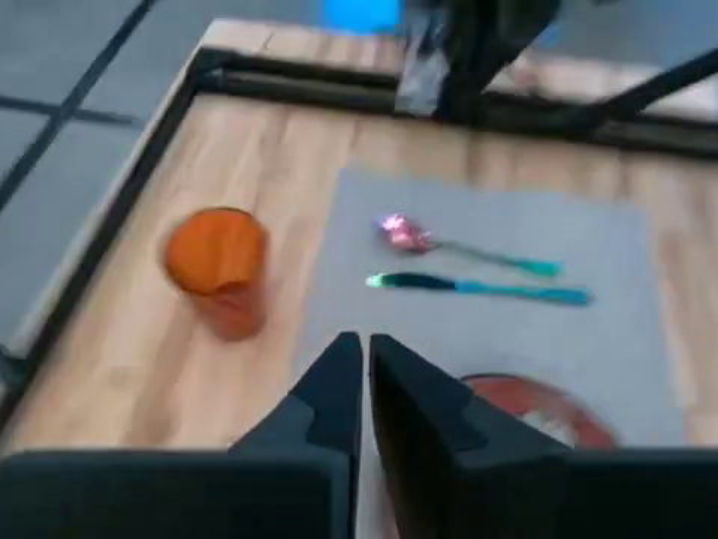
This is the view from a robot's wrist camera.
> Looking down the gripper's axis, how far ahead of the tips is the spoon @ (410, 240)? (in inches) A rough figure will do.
The spoon @ (410, 240) is 17 inches ahead.
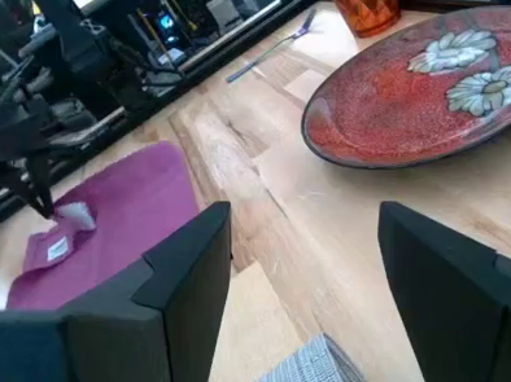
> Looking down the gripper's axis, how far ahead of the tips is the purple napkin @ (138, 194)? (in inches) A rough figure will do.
The purple napkin @ (138, 194) is 14 inches ahead.
